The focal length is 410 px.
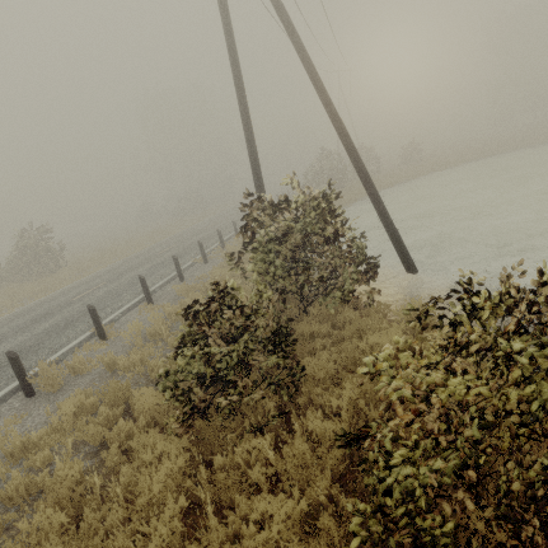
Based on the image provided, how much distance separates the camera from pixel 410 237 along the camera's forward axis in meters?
15.0

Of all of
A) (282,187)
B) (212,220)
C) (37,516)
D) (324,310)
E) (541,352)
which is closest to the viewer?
(541,352)

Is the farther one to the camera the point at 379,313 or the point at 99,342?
the point at 99,342

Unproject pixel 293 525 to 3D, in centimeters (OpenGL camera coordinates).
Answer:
(19, -249, -400)

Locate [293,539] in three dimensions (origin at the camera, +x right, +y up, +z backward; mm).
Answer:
(184, -2523, -3839)

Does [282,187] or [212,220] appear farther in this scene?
[282,187]

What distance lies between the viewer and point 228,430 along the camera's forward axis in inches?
209

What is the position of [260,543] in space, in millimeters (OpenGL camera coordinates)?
(-122, -2404, -3610)

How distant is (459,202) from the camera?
19164 millimetres

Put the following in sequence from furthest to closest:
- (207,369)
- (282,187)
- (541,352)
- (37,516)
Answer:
(282,187) → (207,369) → (37,516) → (541,352)

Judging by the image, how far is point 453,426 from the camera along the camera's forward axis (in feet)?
9.98

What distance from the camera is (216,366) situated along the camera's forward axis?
532 centimetres

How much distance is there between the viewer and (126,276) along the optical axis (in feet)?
60.6

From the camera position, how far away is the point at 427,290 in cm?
943

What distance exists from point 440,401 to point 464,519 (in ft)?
3.00

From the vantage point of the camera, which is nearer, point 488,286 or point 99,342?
point 488,286

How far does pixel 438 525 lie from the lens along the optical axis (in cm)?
289

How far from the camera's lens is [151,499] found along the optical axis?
14.6 feet
